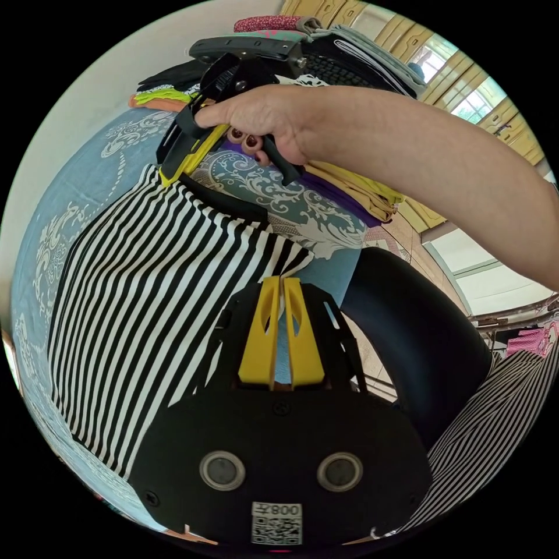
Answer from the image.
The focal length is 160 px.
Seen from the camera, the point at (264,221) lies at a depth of 16.7 centimetres.
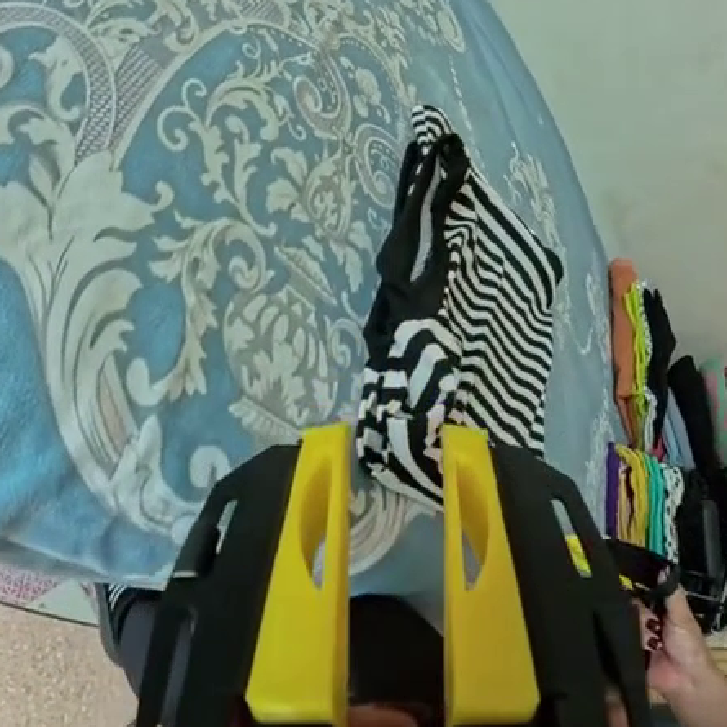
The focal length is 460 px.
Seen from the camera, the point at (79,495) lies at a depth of 13.8 centimetres.
